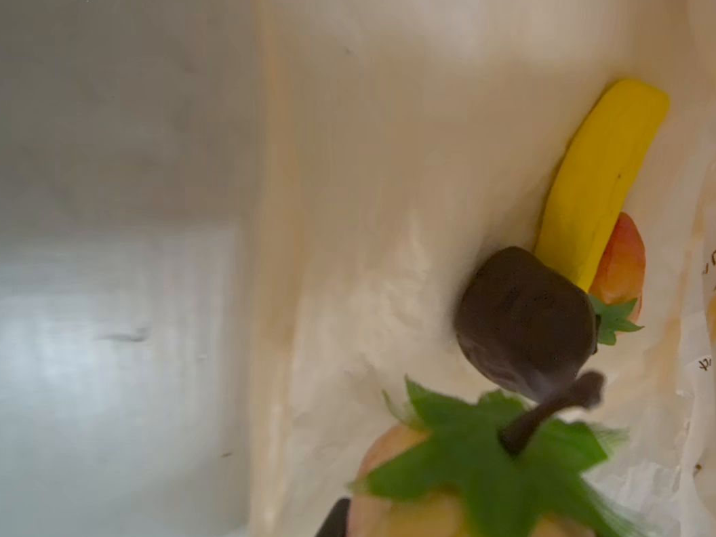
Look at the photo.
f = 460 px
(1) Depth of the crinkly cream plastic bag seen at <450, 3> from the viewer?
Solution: 12.8 cm
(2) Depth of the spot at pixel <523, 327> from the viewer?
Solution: 17.3 cm
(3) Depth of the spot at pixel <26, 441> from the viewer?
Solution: 12.1 cm
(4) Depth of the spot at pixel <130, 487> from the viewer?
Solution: 14.2 cm
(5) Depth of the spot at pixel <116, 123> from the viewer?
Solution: 10.3 cm
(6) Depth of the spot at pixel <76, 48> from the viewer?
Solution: 9.5 cm
